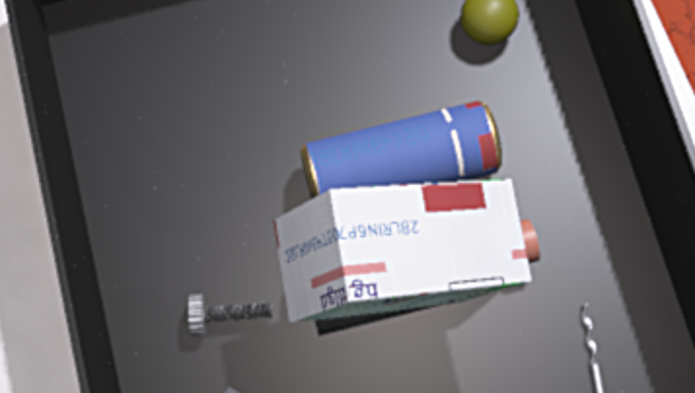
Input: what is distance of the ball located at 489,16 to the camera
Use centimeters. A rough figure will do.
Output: 85cm
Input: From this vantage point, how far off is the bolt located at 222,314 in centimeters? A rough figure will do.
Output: 81cm
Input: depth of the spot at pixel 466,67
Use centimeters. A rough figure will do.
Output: 88cm
